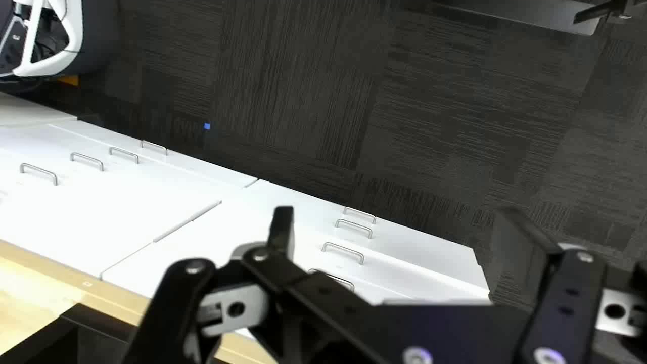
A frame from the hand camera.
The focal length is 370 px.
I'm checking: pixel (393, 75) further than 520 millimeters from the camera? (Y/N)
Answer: Y.
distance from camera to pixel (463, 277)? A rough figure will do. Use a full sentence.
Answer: Along the camera's viewing axis, pixel (463, 277) is 102 centimeters out.
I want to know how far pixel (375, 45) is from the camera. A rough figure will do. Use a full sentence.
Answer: Pixel (375, 45) sits 127 centimeters from the camera.
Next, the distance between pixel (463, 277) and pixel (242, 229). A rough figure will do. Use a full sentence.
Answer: Measured point to point, pixel (463, 277) and pixel (242, 229) are 61 centimeters apart.
